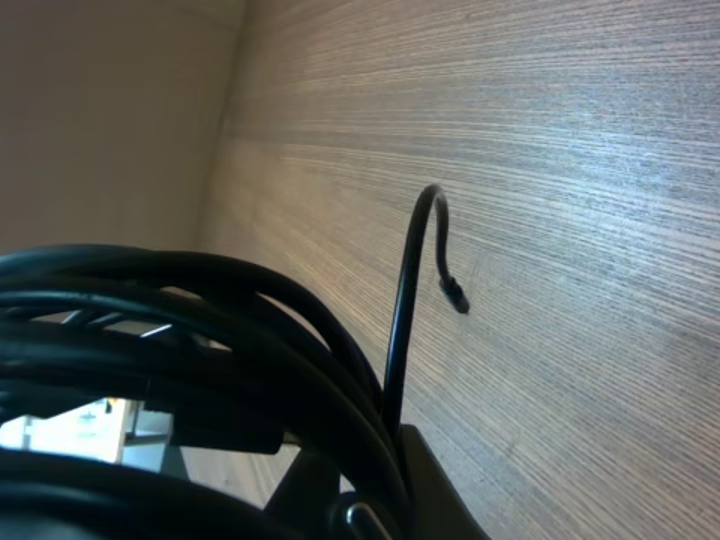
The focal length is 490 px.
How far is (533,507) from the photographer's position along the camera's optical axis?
0.24 meters

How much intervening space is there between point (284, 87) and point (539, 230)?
0.44m

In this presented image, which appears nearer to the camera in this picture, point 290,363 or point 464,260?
point 290,363

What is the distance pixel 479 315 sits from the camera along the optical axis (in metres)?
0.29

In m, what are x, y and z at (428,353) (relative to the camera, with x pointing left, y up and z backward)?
(-0.046, -0.055, -0.322)

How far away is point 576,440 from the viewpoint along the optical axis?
227mm

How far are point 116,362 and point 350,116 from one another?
40.3cm

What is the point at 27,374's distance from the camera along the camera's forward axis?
0.258 feet

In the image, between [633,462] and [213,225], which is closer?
[633,462]

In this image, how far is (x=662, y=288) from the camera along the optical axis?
20.2 centimetres

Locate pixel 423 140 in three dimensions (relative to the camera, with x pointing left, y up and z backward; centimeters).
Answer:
(-4.7, 9.4, -35.2)

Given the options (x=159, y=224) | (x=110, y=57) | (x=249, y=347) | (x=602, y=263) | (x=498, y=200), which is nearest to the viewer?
(x=249, y=347)

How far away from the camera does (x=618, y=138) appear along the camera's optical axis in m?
0.23

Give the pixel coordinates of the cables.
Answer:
[122,324]

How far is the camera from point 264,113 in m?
0.64

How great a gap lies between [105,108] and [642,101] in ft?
2.47

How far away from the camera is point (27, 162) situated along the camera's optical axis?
71.7 centimetres

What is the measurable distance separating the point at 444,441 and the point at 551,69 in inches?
8.89
